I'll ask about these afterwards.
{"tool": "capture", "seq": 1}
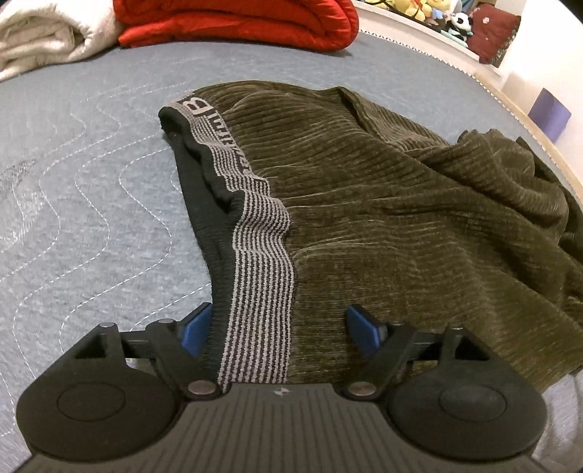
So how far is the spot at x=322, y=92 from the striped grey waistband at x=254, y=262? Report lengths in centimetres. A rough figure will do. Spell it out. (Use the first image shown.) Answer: Twenty-nine centimetres
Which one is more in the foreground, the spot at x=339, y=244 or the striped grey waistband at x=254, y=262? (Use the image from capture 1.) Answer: The striped grey waistband at x=254, y=262
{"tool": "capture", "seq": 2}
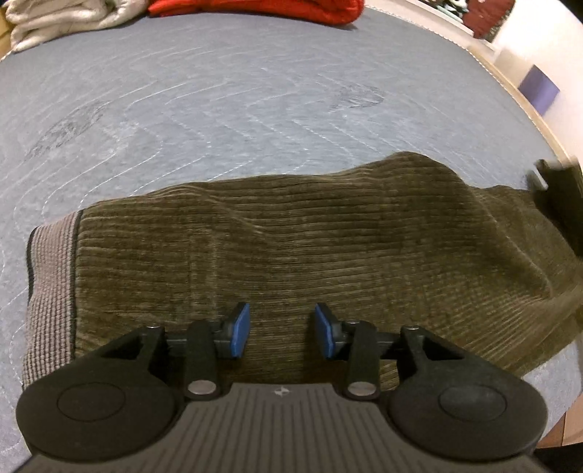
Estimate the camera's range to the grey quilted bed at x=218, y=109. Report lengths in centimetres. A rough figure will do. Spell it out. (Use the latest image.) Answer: Thirty-two centimetres
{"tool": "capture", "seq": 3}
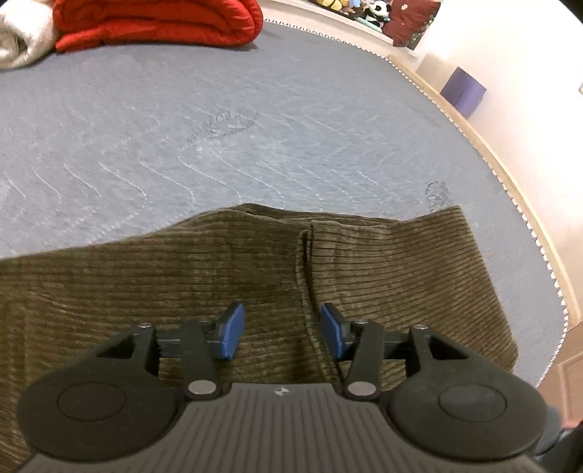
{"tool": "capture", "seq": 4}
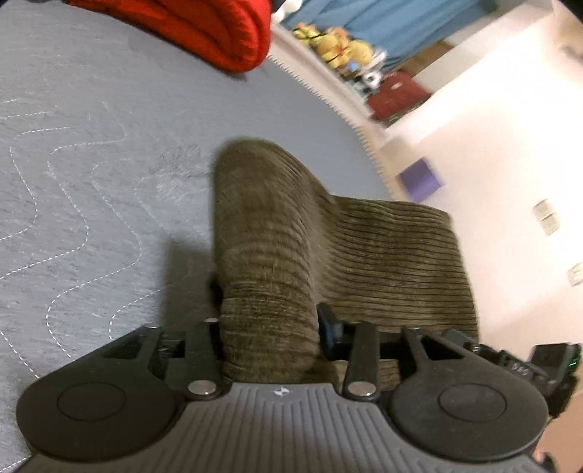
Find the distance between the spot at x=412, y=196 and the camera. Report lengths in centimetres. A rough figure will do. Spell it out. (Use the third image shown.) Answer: Forty-six centimetres
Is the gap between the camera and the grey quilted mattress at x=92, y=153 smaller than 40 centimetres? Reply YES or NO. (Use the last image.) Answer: YES
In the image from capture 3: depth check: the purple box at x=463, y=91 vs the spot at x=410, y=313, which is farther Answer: The purple box at x=463, y=91
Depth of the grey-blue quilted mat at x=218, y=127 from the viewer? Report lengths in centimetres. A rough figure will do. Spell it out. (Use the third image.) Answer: Thirty-nine centimetres
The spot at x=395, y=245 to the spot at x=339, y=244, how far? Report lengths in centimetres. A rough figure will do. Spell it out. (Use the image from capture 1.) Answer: Five centimetres
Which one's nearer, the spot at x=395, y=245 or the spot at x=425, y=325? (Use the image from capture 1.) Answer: The spot at x=425, y=325
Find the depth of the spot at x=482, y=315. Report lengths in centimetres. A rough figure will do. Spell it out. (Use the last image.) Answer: One hundred one centimetres
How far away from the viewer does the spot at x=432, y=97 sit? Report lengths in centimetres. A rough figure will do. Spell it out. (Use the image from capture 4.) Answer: One hundred twenty-six centimetres
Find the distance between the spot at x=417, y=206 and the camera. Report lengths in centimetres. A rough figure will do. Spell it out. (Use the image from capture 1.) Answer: Twenty-one centimetres
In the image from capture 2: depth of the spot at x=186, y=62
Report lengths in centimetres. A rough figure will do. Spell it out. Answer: Thirty-eight centimetres
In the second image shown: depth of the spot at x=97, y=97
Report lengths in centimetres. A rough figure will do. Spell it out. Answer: Thirty centimetres
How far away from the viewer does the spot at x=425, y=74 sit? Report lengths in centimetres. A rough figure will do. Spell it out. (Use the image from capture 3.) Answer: One hundred twenty-eight centimetres
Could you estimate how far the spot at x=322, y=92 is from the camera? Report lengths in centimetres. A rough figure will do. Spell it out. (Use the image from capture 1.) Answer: Thirty-three centimetres
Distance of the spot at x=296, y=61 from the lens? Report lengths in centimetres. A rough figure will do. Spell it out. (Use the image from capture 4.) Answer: One hundred eight centimetres
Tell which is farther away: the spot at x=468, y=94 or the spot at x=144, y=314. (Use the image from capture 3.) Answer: The spot at x=468, y=94
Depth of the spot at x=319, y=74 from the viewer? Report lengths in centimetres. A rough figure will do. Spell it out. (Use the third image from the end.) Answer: Forty-one centimetres
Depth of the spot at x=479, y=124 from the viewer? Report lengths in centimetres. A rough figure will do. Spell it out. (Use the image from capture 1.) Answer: Fifty centimetres
